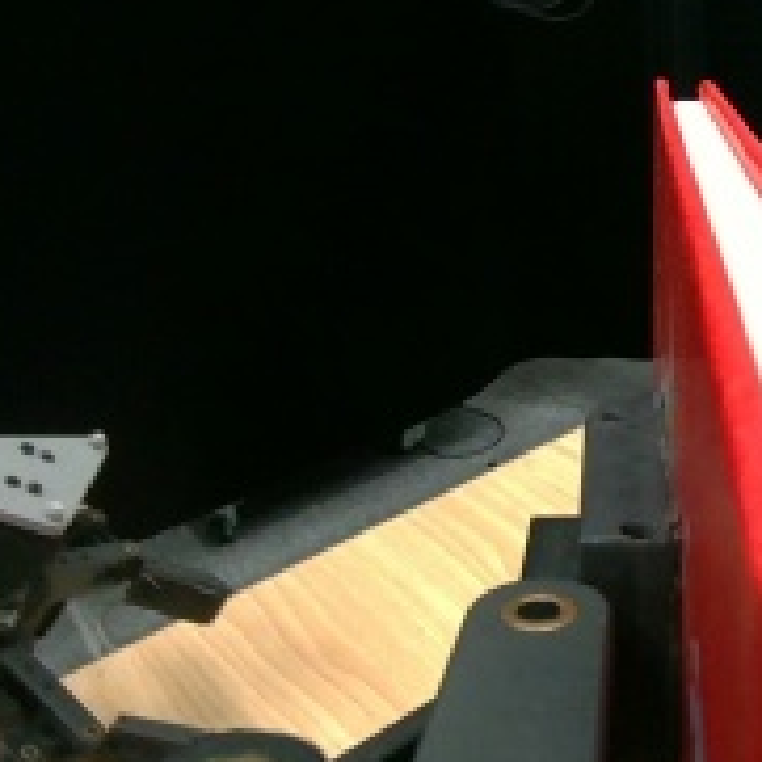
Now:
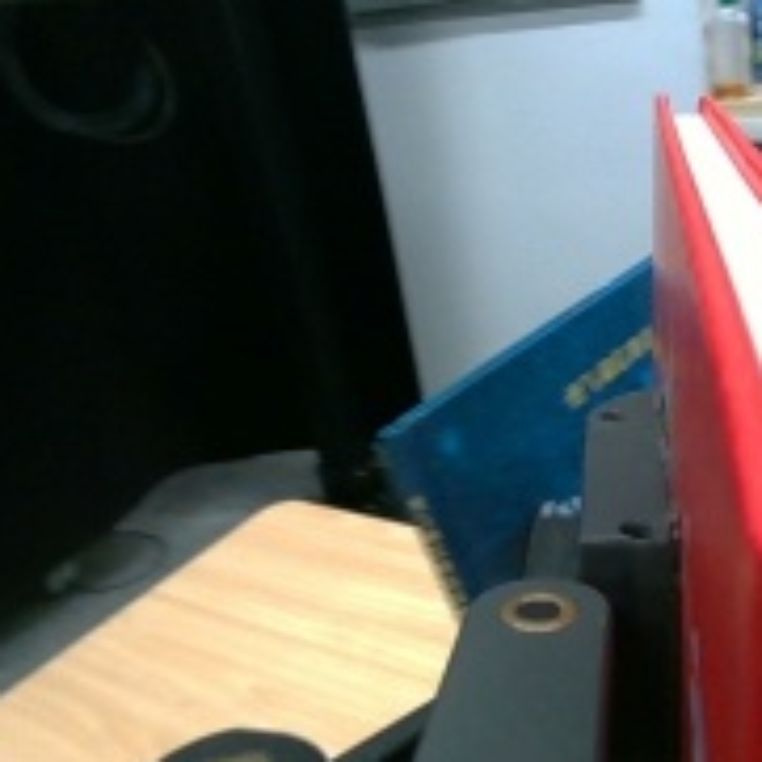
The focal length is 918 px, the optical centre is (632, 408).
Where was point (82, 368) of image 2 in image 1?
[469, 242]
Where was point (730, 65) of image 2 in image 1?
out of view
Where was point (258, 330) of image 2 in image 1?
[629, 233]
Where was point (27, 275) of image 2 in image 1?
[441, 144]
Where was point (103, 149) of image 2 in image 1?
[527, 30]
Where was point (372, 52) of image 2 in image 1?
out of view
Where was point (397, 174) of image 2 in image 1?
out of view
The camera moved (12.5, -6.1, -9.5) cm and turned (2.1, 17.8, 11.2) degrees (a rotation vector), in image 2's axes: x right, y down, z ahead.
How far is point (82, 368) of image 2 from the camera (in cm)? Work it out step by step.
Match in image 1: (469, 242)
Lens distortion: small
With the camera's turn undone = (469, 242) rotated by (-2.1, -17.8, -11.2) degrees = (119, 328)
Shift in y = 328 - 368 = -40 px
Pixels from centre = 328 - 408 = -80 px
Depth = (focal length * move down - pixels from centre * move ahead) / shift = (918 * (-6.1) - (-80) * (-9.5)) / (-40) = (-5599.8 - 760) / (-40) = -6359.8 / (-40) = 159.0 cm
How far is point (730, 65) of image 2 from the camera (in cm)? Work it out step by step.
Match in image 1: out of view, so can't triangulate
Estimated depth ≈ 152.4 cm
